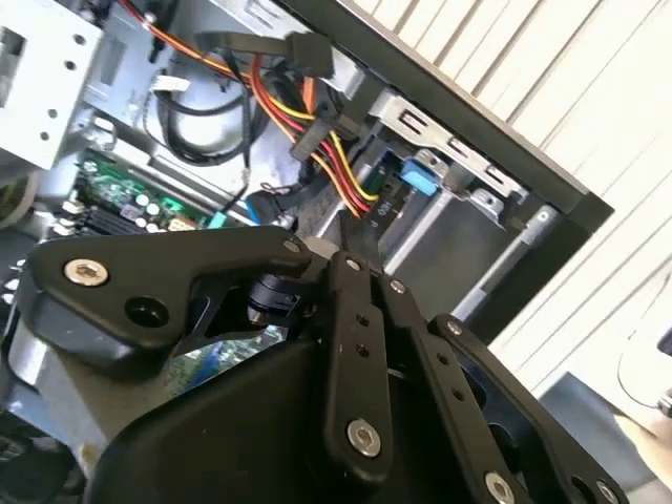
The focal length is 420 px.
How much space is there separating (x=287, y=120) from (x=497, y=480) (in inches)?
6.18

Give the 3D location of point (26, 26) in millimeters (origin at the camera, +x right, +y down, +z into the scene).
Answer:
(-111, -81, 149)

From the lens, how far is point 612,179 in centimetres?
37.8

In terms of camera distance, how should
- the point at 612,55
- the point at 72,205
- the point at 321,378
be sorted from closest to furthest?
1. the point at 321,378
2. the point at 72,205
3. the point at 612,55

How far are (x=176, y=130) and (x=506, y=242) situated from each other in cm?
25.4

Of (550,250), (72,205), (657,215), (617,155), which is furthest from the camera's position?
(657,215)

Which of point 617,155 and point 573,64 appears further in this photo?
point 617,155

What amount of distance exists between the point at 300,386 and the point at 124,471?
0.033 meters

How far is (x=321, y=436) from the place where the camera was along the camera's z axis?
0.203 feet

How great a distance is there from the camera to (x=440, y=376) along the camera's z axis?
0.085m

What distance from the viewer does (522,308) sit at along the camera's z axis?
0.212 metres

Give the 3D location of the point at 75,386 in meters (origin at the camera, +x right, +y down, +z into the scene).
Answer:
(-0.039, 0.020, 0.061)

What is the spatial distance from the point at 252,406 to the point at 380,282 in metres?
0.063

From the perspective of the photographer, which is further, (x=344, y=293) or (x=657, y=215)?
(x=657, y=215)

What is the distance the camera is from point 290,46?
14.0 cm

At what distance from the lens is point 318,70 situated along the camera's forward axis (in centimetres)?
14.7

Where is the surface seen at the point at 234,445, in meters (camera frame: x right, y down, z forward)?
(-0.015, 0.028, 0.060)

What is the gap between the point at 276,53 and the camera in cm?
13.7

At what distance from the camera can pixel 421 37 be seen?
31.3 cm

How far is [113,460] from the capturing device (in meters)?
0.052

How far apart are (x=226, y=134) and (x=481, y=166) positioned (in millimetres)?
216

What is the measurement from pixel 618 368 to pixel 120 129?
0.746m

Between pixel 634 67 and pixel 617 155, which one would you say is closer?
pixel 634 67
